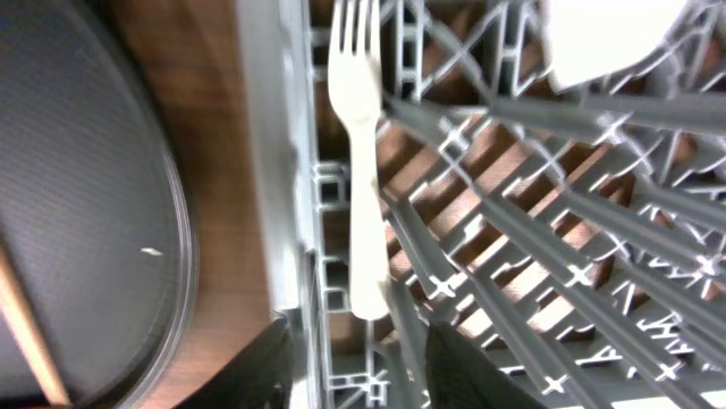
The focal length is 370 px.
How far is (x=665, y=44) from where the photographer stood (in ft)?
0.590

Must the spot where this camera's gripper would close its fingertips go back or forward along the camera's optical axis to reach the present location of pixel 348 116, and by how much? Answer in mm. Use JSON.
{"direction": "forward", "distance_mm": 74}

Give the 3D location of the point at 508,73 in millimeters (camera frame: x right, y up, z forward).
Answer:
(75, 65, 184)

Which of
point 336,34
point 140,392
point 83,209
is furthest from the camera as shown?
point 140,392

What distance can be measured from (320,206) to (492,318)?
0.364 ft

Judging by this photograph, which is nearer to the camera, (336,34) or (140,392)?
(336,34)

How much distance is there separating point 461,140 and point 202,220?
0.160 meters

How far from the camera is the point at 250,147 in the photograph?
0.200 metres

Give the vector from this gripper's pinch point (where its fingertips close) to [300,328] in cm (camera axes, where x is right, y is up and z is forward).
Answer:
(-2.0, -0.7, 2.9)

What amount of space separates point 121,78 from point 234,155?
63 mm

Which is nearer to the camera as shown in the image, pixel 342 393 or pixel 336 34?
pixel 336 34

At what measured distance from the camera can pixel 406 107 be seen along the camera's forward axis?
0.516 ft

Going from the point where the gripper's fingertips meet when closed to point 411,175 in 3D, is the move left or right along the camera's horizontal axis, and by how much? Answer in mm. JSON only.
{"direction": "right", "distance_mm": 30}

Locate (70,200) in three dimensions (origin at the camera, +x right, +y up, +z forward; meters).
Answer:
(-0.156, 0.002, 0.197)

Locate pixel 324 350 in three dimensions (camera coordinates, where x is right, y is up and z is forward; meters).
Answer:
(-0.022, -0.095, 0.237)

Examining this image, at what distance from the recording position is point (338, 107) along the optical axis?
0.553 feet

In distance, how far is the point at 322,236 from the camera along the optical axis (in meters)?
0.211

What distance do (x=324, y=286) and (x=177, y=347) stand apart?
0.101 metres

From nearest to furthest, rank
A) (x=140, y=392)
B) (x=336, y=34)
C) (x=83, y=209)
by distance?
(x=336, y=34), (x=83, y=209), (x=140, y=392)

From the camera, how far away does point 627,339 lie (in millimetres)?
175

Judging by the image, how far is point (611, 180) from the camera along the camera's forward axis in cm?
23.0

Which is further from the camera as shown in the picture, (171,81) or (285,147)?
(171,81)

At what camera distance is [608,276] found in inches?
9.98

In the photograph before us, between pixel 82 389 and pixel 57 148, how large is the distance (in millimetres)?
161

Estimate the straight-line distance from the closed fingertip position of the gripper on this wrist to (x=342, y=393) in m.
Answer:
0.181

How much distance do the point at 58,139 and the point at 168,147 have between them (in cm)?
5.4

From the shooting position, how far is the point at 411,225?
171 millimetres
